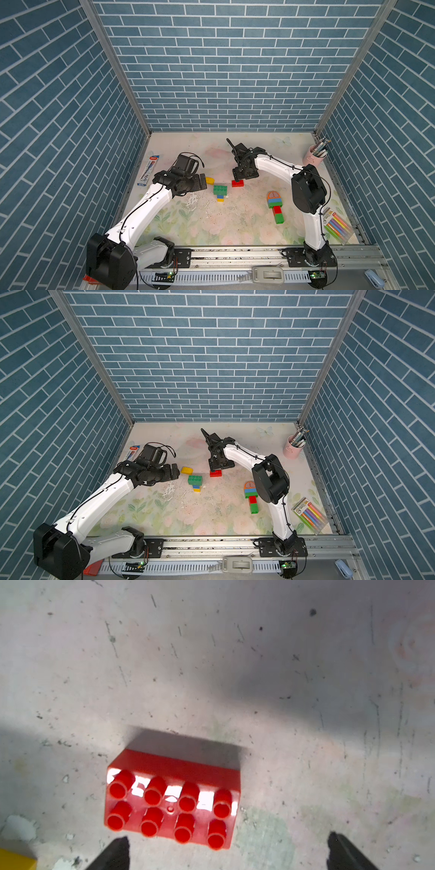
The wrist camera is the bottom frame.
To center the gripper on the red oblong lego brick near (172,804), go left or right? left
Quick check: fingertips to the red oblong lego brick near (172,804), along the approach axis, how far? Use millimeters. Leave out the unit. 26
